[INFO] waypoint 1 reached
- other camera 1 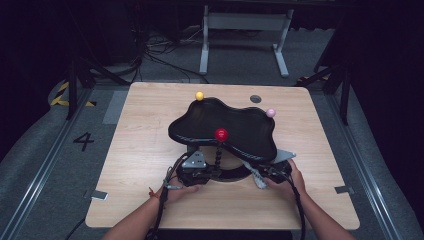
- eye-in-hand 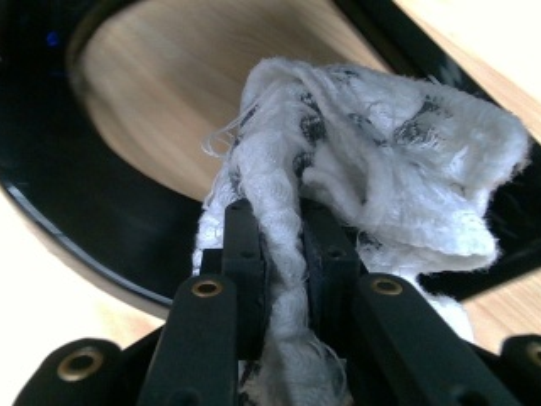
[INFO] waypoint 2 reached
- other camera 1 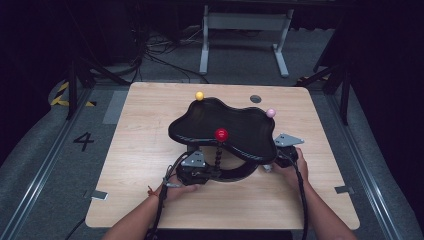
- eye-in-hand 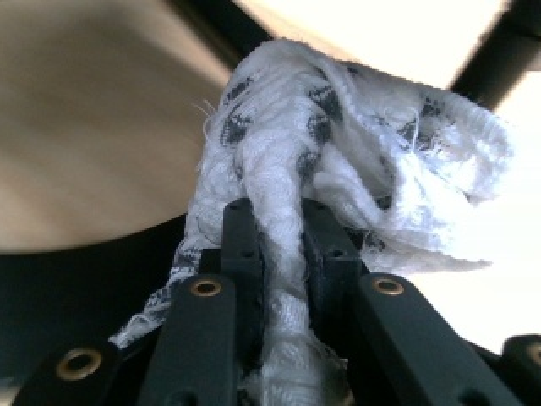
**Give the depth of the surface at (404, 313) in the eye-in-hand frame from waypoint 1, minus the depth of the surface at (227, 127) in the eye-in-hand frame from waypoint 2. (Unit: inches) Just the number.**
-1.7

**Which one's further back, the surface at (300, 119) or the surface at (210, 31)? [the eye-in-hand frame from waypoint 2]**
surface at (210, 31)

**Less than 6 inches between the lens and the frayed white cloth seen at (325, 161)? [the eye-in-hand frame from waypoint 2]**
Yes.

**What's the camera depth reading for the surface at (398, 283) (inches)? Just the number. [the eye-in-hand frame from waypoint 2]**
2.8

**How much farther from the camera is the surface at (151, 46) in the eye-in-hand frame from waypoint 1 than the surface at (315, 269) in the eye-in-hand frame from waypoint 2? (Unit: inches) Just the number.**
4.4

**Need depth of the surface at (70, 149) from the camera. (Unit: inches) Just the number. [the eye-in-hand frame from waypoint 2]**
5.7

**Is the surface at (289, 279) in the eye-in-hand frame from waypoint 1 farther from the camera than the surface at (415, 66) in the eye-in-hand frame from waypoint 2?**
No.

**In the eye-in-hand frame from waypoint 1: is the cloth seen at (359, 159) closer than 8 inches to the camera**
Yes.

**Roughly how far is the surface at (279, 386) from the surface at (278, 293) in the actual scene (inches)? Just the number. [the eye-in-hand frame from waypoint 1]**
0.7

